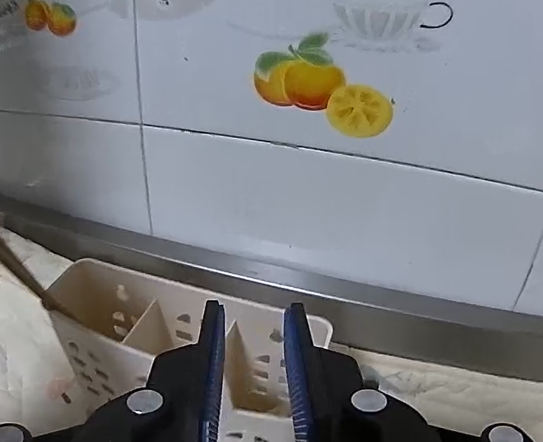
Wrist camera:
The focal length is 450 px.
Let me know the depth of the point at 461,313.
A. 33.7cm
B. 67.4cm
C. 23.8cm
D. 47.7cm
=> A
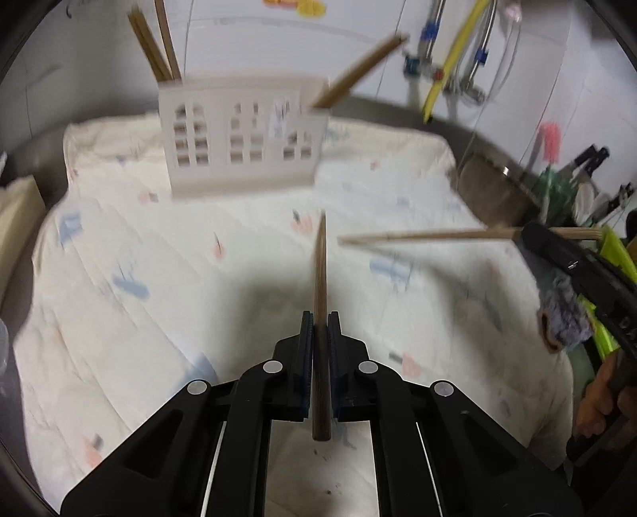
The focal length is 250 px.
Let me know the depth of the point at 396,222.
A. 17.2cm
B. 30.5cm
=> B
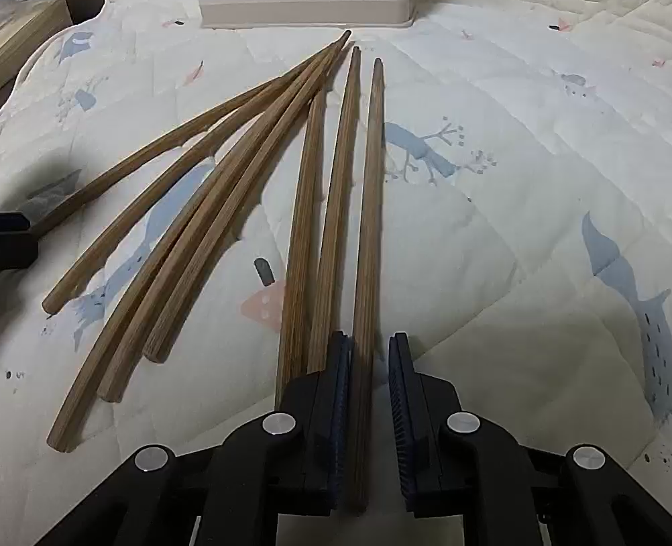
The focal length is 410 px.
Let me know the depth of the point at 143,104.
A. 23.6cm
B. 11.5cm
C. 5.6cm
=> A
